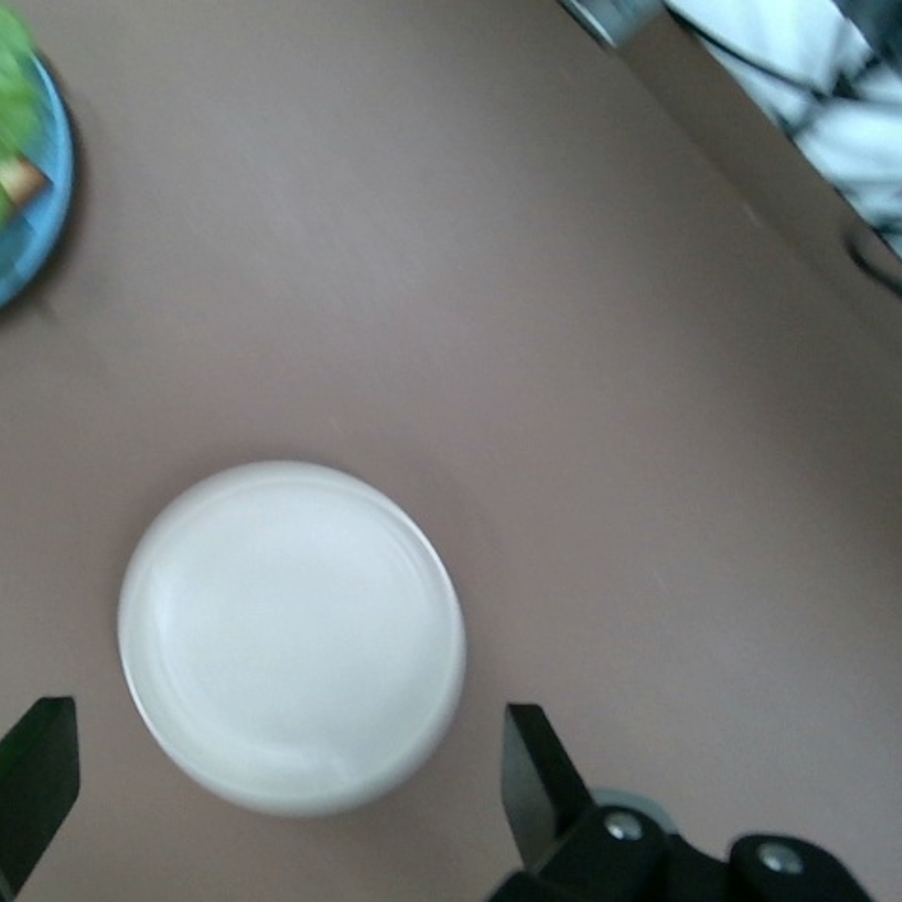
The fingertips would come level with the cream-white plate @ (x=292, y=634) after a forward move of 266 mm.
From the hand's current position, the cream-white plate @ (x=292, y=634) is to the left.
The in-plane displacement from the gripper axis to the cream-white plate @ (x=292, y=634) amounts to 18 mm left and 80 mm down.
